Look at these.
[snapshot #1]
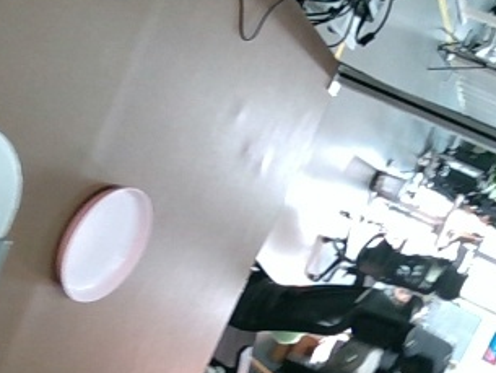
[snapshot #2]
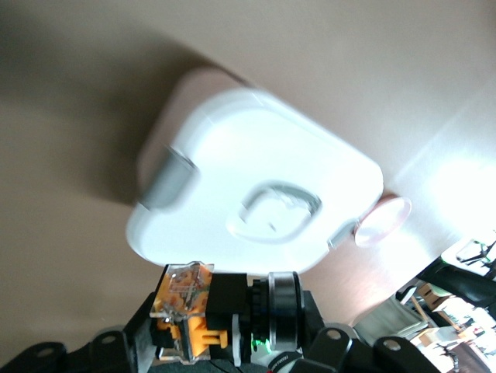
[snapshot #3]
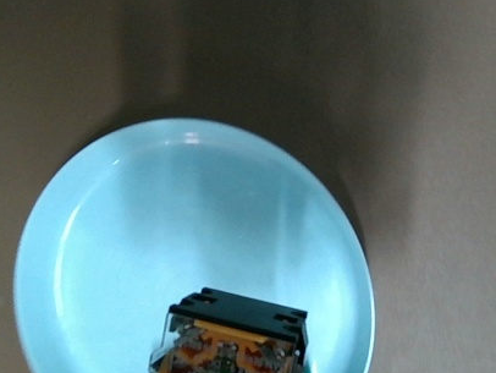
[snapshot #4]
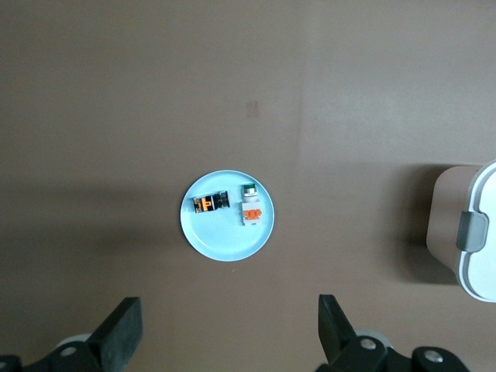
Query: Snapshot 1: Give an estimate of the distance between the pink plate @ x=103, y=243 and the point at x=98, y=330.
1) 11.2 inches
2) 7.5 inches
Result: 2
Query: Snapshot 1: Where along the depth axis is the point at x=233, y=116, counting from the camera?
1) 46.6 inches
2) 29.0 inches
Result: 1
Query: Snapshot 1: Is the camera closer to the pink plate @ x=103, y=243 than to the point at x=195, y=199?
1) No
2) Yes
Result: 2
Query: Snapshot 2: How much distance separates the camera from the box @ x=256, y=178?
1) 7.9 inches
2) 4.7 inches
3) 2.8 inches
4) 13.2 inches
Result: 4
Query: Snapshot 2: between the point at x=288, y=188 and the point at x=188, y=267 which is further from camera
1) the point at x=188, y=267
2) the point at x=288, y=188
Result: 2
